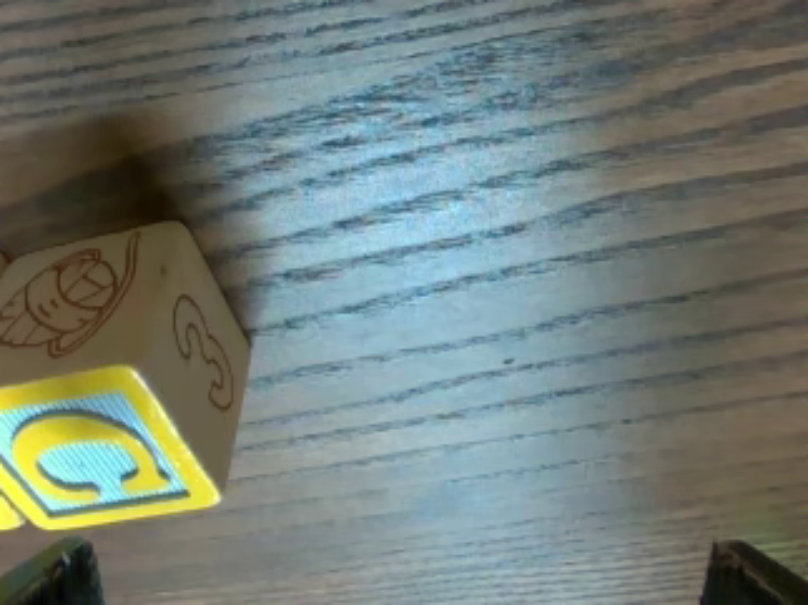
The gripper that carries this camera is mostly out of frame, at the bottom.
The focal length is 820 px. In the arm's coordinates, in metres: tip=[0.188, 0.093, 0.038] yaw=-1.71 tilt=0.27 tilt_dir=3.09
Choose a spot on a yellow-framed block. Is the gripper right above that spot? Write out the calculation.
Yellow-framed block: at (71, 438)
Going straight down, the gripper lands at: (391, 304)
Error right in the picture ≈ -0.042 m
Error up in the picture ≈ 0.004 m
Picture right, in the arm's axes = (cos(yaw), sin(yaw)) = (cos(-1.71), sin(-1.71)) = (-0.139, -0.990)
Picture up, in the arm's axes = (-sin(yaw), cos(yaw)) = (0.990, -0.139)
Move = error right * picture right + error up * picture up = -0.042 * (-0.139, -0.990) + 0.004 * (0.990, -0.139) = (0.010, 0.041) m
New position = tip + move = (0.188, 0.093) + (0.010, 0.041) = (0.198, 0.134) m
Distance to move = sqrt(0.010^2 + 0.041^2) = 0.042 m
Lined up (within 0.02 m)? 0.042 >= 0.02, so no
